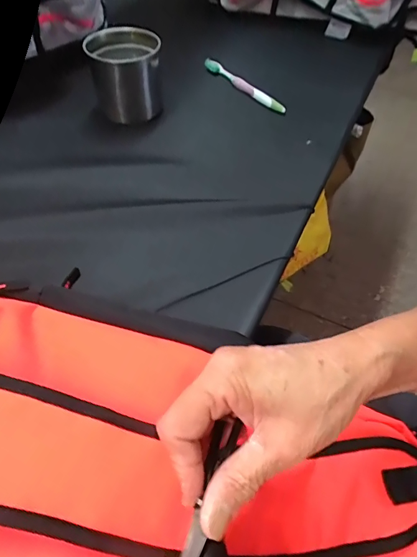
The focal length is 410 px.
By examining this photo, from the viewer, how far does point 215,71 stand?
0.696 m

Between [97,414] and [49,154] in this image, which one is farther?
[49,154]

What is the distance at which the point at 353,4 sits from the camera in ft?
2.507

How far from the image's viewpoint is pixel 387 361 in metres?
0.230

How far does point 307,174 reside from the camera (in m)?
0.621

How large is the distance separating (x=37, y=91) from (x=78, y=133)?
7.30 inches

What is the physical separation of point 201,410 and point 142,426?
91mm

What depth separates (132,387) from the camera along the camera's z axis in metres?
0.308

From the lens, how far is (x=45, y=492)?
0.248 metres

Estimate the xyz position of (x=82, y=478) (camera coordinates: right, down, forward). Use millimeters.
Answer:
(-80, 127, 259)

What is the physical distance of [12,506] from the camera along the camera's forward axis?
238 mm

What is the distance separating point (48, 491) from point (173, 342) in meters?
0.138

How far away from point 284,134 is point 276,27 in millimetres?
414

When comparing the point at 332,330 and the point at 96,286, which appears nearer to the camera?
the point at 96,286

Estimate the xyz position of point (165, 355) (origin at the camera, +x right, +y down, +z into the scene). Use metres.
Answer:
(-0.035, 0.062, 0.331)

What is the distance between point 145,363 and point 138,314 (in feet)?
0.171

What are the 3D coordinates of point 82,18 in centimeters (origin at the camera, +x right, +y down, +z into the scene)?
(-20.9, -43.0, 67.4)

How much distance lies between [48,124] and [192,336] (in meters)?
0.451

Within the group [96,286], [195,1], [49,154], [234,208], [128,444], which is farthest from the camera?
[195,1]

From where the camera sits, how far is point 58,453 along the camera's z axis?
0.260 m

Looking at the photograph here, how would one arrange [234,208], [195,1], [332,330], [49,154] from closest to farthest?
[234,208]
[49,154]
[195,1]
[332,330]

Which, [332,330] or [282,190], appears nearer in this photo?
[282,190]

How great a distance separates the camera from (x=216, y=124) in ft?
2.198
